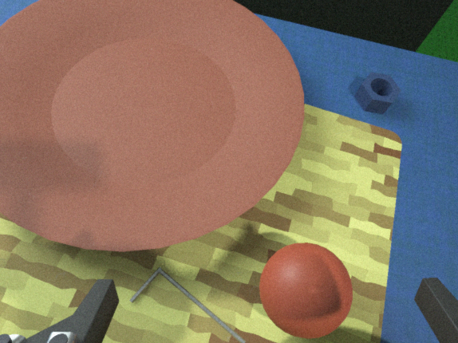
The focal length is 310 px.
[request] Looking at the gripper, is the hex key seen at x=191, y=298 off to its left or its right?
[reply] left
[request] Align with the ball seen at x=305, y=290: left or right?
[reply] right
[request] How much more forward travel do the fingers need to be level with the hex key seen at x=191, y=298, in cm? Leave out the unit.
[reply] 6.8
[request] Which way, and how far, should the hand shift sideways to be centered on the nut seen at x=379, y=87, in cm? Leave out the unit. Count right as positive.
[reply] 12.2
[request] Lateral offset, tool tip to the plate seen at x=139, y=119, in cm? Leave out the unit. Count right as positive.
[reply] -9.4
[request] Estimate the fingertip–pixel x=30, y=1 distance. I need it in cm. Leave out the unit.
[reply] 36.3
